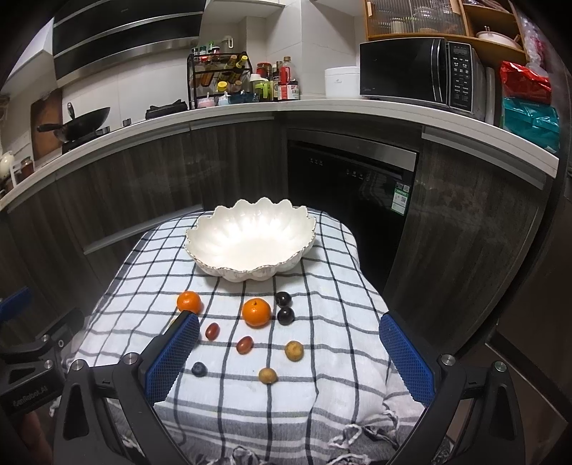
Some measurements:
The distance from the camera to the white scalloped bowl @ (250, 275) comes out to 37.1 centimeters.
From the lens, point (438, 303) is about 49.4 centimeters away.
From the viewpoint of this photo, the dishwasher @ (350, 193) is 68.7 centimeters away.
